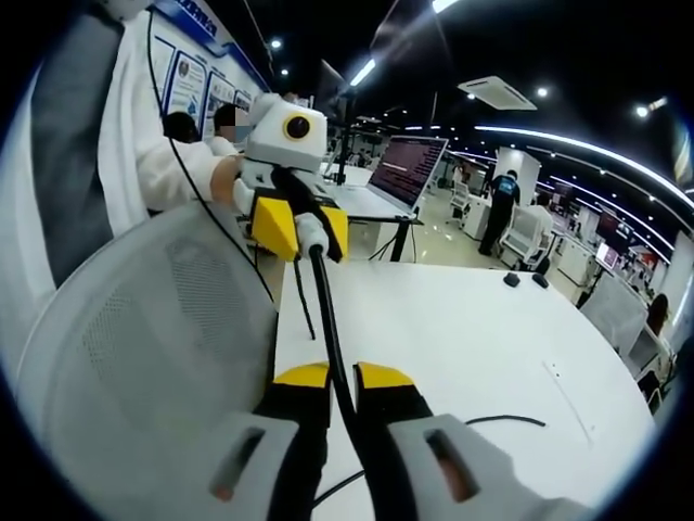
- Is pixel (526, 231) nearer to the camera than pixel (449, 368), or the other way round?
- pixel (449, 368)
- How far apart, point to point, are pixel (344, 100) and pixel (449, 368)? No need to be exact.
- 66 inches
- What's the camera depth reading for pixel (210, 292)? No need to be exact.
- 10 inches
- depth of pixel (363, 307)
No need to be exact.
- 19 inches
